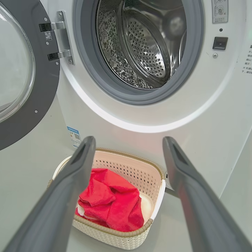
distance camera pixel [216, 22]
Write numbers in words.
twenty-nine centimetres
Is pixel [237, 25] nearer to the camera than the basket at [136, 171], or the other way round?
pixel [237, 25]
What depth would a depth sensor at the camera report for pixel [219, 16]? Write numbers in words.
twenty-eight centimetres
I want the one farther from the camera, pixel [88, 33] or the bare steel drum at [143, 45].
the bare steel drum at [143, 45]
